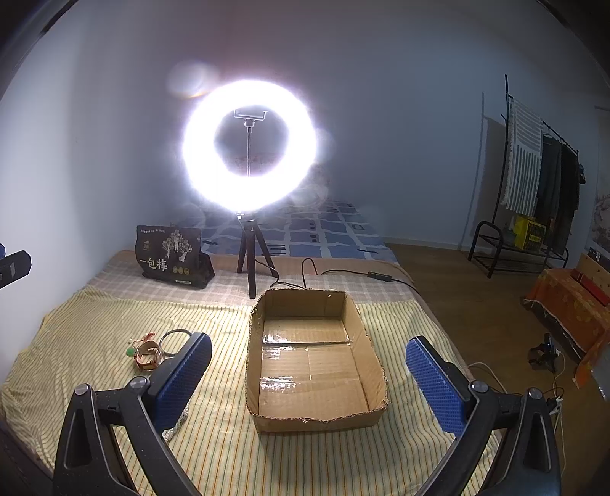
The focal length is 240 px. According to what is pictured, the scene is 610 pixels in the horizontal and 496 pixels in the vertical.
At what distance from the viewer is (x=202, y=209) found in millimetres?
1239

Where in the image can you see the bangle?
(174,337)

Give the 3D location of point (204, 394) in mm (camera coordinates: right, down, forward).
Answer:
(-154, 193, 288)

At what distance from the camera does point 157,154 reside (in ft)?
2.619

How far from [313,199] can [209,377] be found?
1.106 meters

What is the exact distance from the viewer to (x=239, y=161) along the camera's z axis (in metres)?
0.459

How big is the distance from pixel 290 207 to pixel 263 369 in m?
1.058

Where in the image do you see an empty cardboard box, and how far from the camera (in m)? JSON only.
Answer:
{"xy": [316, 359], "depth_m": 0.369}

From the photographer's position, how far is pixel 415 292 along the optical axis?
608mm

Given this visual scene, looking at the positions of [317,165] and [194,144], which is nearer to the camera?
[194,144]

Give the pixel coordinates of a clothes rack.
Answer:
(534,183)

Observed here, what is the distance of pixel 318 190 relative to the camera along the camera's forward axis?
48.59 inches

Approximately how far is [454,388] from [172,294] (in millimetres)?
584

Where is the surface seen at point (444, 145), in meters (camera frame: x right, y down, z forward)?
(1.137, -0.991, 1.508)

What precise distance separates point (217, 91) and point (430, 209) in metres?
1.895

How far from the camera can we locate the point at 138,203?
743 mm

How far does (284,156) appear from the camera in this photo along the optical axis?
45.0cm

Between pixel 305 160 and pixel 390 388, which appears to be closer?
pixel 390 388

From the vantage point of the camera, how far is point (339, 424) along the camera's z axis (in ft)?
0.757
